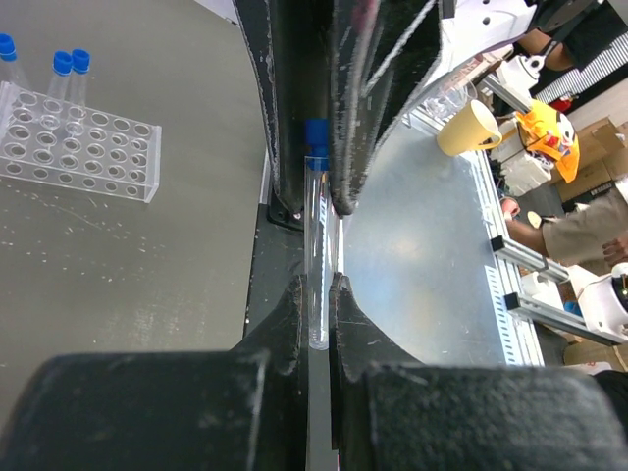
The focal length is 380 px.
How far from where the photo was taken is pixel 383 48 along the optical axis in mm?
121

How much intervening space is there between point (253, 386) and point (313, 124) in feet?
0.345

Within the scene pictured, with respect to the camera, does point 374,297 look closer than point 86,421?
No

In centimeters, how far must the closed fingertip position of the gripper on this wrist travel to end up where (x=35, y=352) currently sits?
26.7

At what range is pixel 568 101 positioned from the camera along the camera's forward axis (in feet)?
13.059

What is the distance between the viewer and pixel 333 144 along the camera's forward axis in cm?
11.5

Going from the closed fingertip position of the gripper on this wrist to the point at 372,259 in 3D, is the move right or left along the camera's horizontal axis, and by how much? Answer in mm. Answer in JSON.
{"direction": "right", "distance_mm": 76}

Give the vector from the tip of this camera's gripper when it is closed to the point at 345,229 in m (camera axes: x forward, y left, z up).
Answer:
(0.402, -0.037, 0.029)

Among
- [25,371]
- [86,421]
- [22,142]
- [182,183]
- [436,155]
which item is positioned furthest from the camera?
[436,155]

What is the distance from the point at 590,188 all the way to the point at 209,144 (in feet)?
14.658

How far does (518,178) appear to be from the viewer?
9.325 feet

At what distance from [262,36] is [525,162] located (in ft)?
10.074

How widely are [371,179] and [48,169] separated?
447 mm

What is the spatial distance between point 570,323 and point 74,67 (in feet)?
3.025

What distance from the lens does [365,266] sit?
0.543 metres

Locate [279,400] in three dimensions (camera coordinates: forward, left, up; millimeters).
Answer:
(49, 5, -21)

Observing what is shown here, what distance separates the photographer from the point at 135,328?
0.337 metres

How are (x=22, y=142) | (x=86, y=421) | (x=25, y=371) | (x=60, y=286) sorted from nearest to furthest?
(x=86, y=421) < (x=25, y=371) < (x=60, y=286) < (x=22, y=142)

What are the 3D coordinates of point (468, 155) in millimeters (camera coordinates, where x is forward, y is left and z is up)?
(920, -360, 194)

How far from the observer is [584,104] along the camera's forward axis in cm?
420.0

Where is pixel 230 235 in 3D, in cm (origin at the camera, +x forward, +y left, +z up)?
(43.5, 10.1, 0.1)

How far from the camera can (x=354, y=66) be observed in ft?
0.351

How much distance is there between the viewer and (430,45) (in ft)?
0.472

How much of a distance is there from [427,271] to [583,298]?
1.594ft

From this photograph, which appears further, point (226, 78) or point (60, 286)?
point (226, 78)

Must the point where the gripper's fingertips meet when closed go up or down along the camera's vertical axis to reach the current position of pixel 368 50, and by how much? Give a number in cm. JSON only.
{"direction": "up", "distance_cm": 7.5}

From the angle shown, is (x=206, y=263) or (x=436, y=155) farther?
(x=436, y=155)
